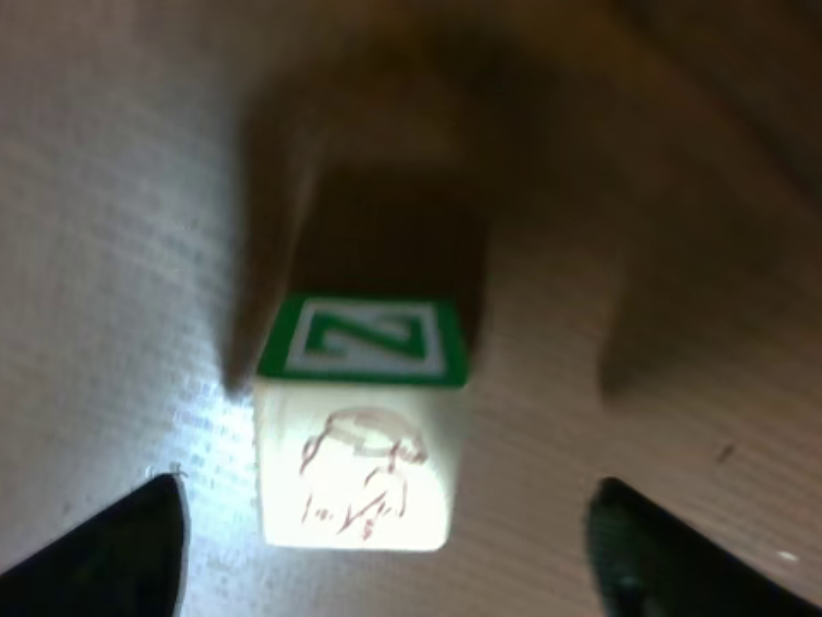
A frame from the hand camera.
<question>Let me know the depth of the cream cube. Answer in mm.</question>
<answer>77 millimeters</answer>
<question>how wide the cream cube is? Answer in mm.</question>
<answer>29 millimeters</answer>
